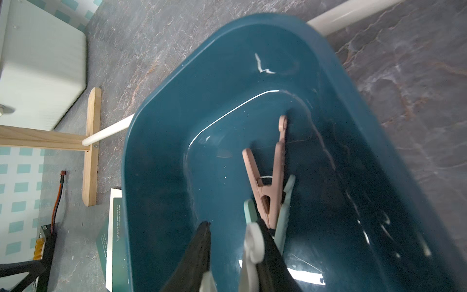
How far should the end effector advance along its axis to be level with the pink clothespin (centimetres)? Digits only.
3
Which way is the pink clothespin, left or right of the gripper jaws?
right
